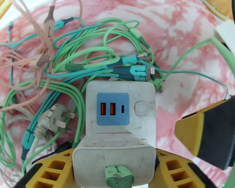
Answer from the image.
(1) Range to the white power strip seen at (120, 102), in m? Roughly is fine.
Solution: about 0.13 m
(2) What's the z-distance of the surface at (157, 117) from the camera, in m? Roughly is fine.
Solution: about 0.17 m
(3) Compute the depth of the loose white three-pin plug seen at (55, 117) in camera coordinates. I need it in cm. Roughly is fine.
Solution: about 12 cm
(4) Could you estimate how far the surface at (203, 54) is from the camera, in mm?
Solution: about 205 mm
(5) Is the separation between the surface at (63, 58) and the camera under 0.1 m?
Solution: no
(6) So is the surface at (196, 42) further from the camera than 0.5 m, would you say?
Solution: no
